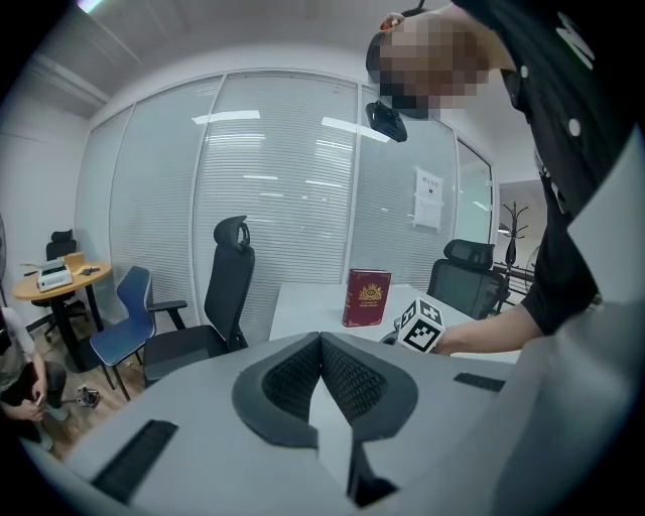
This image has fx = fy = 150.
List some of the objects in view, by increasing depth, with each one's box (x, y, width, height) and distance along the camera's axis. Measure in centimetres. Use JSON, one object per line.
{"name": "dark red book", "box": [343, 269, 48, 59], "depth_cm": 53.3}
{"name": "black office chair", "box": [143, 216, 112, 170], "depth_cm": 66.0}
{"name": "white paper sheet", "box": [413, 167, 29, 63], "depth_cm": 104.7}

